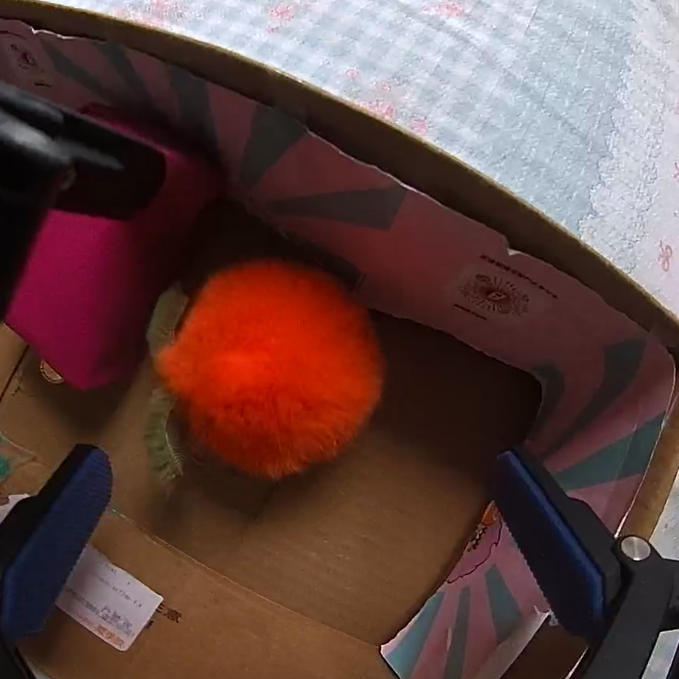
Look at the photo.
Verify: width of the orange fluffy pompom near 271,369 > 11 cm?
No
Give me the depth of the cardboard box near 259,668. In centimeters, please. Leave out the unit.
12.1
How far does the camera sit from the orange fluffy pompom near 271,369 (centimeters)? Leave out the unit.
13.3
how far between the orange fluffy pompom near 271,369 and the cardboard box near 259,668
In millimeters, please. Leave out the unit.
105
